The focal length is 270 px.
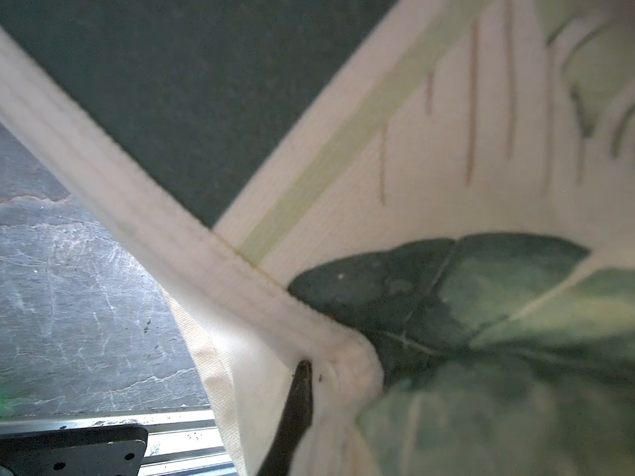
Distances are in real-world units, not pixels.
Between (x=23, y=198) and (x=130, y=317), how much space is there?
8.6 centimetres

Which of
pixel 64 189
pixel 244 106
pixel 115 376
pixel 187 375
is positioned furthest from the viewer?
pixel 187 375

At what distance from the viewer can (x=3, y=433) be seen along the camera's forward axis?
167mm

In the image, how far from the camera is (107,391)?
0.615 feet

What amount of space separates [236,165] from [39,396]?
22.3cm

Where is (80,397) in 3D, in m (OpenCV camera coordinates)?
(-0.161, 0.101, 0.181)

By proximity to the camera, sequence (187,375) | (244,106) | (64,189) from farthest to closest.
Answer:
1. (187,375)
2. (64,189)
3. (244,106)

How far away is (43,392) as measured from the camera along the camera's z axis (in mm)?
170

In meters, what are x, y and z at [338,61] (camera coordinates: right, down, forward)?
(0.004, -0.034, 0.053)

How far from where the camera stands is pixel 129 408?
198mm

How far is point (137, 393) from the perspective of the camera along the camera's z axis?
19.8 cm

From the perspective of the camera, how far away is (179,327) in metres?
0.193

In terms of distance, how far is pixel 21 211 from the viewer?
13.9 cm

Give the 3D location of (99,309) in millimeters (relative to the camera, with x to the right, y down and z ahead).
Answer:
(-139, 42, 169)

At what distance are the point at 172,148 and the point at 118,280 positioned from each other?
153 mm

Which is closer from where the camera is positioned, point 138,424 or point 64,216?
point 64,216

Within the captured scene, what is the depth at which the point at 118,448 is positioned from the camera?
0.636 feet

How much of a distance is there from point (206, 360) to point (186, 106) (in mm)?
181

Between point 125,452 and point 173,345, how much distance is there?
0.263 feet

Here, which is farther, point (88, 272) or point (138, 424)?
point (138, 424)

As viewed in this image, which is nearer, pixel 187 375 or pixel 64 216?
pixel 64 216

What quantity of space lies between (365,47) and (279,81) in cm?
1.9

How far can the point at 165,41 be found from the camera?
5.3cm
